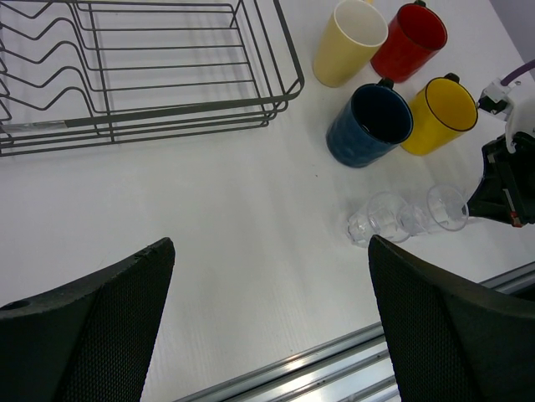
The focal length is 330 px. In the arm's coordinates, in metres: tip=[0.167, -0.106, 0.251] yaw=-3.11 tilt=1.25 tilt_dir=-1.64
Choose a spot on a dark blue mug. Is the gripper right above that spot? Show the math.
Dark blue mug: pixel (374, 123)
Where the gripper would land: (212, 292)
Error right in the picture ≈ 0.216 m
Error up in the picture ≈ 0.237 m
Picture right, in the arm's axes = (cos(yaw), sin(yaw)) = (cos(-3.11), sin(-3.11)) = (-1.000, -0.032)
Picture up, in the arm's axes = (-sin(yaw), cos(yaw)) = (0.032, -1.000)
Move = error right × picture right + error up × picture up = 0.216 × (-1.000, -0.032) + 0.237 × (0.032, -1.000) = (-0.208, -0.244) m
Target = tip + move = (0.167, -0.106) + (-0.208, -0.244) = (-0.041, -0.350) m
Length of the move = √((-0.208)² + (-0.244)²) = 0.321 m
Lined up (within 0.02 m)? 0.321 ≥ 0.02, so no
